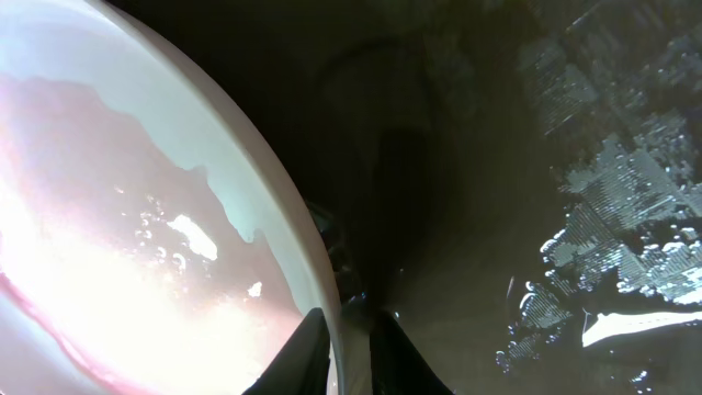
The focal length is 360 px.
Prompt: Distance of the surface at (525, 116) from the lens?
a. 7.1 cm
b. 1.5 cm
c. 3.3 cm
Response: a

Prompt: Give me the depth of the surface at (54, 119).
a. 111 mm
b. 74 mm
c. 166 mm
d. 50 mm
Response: a

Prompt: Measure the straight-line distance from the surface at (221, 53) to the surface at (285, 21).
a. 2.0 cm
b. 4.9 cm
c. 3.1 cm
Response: a

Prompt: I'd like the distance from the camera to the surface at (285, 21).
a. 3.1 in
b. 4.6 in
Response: a

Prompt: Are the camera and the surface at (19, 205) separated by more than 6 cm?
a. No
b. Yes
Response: b

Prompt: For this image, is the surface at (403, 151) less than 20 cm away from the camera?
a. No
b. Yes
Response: b

